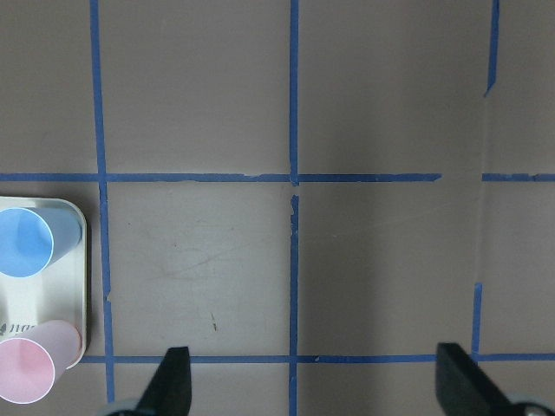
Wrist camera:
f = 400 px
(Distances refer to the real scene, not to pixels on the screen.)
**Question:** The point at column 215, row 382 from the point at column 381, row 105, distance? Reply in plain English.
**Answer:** Around 41.8 centimeters.

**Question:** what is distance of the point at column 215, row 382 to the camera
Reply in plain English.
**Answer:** About 53.5 centimeters from the camera.

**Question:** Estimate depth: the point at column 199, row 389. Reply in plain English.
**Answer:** About 53.6 centimeters from the camera.

